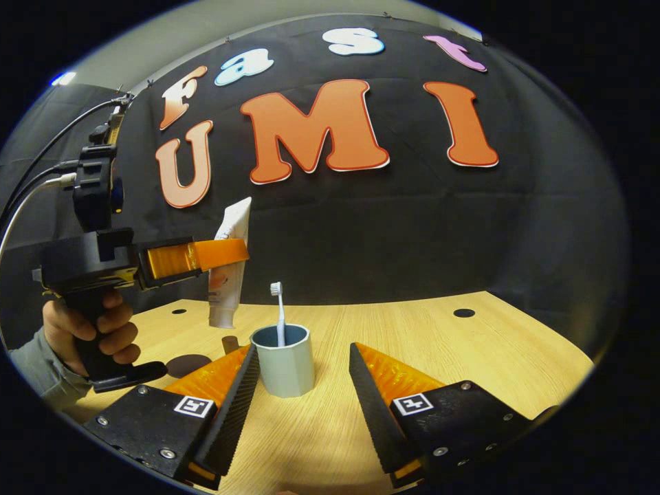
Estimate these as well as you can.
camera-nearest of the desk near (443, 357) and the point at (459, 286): desk near (443, 357)
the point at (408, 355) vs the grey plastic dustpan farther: Not visible.
